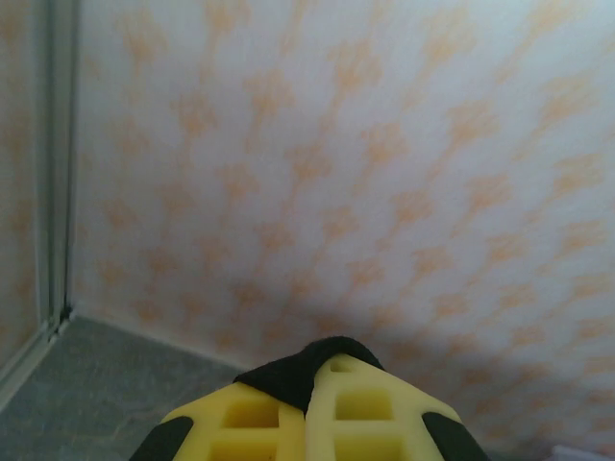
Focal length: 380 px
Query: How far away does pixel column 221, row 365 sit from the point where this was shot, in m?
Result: ~0.665 m
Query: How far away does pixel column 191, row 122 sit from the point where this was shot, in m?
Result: ~0.440 m
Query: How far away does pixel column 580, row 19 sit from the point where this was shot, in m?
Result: ~0.346 m
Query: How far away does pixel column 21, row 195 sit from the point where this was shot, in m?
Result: ~0.450 m
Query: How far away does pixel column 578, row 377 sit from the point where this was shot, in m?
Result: ~0.632 m
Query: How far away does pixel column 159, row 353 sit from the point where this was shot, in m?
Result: ~0.636 m
